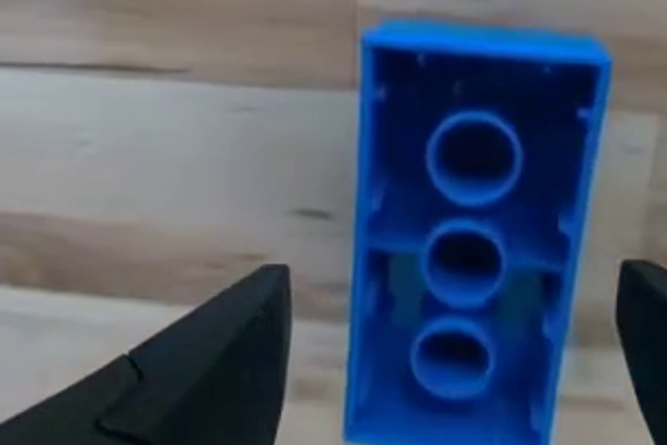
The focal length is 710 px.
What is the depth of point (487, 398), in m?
0.112
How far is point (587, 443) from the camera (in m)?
0.135
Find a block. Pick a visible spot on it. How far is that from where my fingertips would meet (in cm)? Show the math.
Where the fingertips would meet: at (464, 290), depth ~ 10.9 cm
Block: at (480, 112), depth ~ 9.9 cm
Forward = object depth - fingertip depth = 9.9 - 10.9 = -1.0 cm
Right of the fingertips ~ 0.1 cm
Down from the fingertips ~ -2.6 cm
Total distance = sqrt(forward**2 + right**2 + down**2) = sqrt((-1.0)**2 + 0.1**2 + (-2.6)**2) = 2.8 cm
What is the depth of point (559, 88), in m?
0.099
